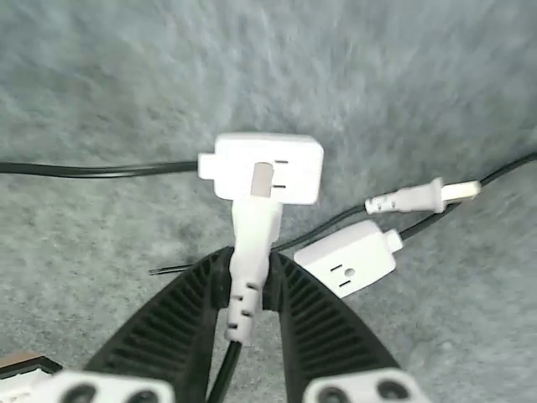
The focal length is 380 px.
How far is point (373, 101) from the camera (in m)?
0.186
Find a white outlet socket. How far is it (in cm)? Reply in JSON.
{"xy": [289, 168], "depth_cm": 17.9}
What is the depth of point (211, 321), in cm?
10.1
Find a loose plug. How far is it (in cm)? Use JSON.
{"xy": [415, 199], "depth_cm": 19.4}
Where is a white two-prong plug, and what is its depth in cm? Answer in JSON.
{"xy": [249, 243], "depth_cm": 11.9}
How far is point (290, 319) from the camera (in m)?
0.097
